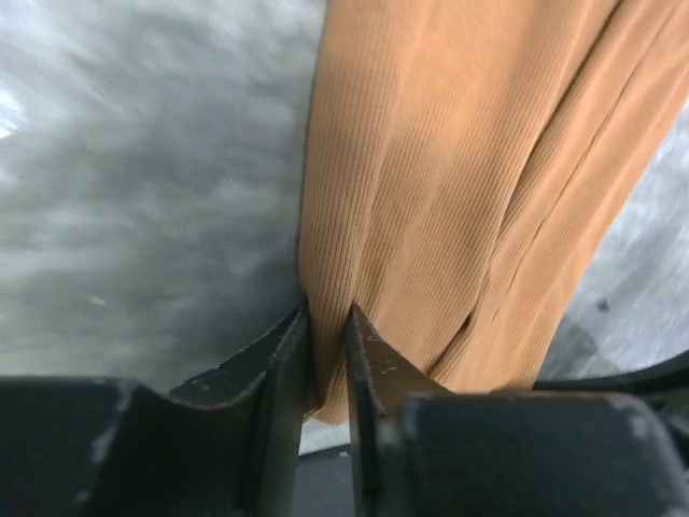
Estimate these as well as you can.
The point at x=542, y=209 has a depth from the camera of 19.1 cm.
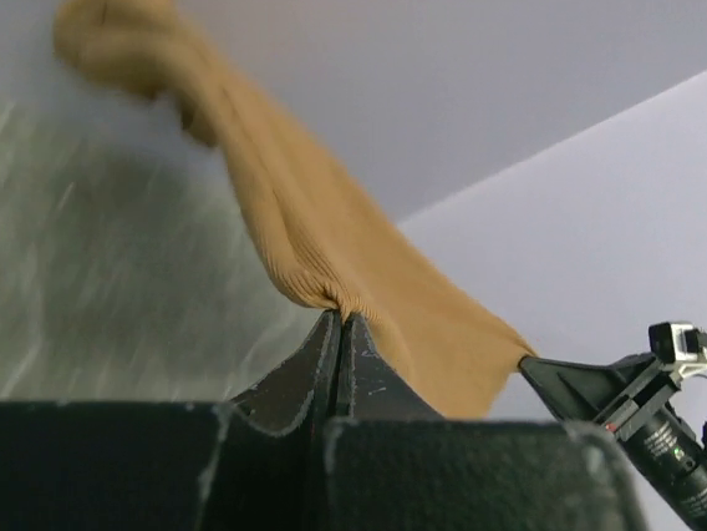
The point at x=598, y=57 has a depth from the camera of 68.4 cm.
